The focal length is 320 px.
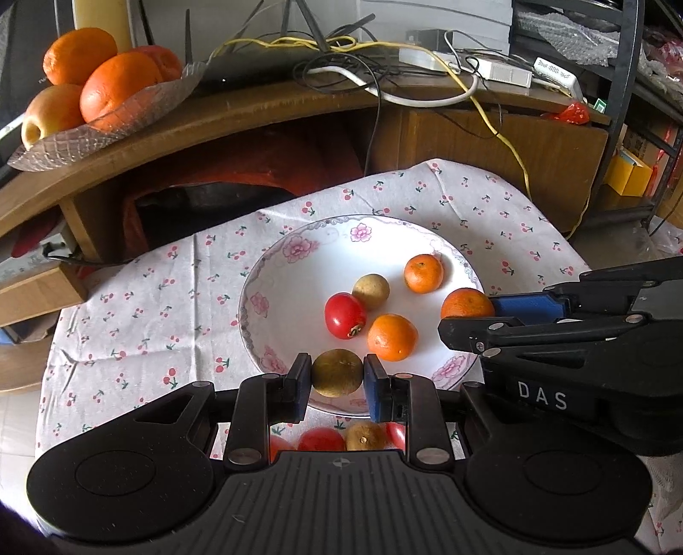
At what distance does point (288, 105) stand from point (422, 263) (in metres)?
0.192

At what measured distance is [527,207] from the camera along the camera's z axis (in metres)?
0.339

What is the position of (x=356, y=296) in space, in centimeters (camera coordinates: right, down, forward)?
(1.2, 0.6, 24.3)

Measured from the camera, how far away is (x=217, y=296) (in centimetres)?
27.8

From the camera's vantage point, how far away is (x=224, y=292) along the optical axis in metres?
0.282

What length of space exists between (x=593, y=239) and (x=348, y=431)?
94.2cm

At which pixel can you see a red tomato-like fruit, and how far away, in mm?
[345,315], 224 mm

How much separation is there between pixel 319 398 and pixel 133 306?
219 mm

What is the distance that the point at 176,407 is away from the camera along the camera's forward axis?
0.268 feet

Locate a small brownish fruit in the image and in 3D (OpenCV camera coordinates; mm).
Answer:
[371, 291], at (23, 3, 239)

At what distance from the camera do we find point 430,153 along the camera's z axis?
1.193 ft

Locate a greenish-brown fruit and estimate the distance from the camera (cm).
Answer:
[337, 372], 14.0 cm

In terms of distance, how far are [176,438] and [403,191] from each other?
0.335 meters

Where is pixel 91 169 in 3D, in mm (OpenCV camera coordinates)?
(-231, -110, 214)

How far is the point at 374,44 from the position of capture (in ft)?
1.069

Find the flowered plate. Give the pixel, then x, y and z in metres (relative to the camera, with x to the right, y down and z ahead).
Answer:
[255, 308], at (-0.064, 0.015, 0.236)

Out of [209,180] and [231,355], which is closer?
[231,355]

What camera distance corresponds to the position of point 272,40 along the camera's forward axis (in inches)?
16.07

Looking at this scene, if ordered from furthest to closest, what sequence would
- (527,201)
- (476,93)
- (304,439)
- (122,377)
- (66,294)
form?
(527,201)
(476,93)
(66,294)
(122,377)
(304,439)

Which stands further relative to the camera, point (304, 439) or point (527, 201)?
point (527, 201)

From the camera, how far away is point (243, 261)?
30.6 cm
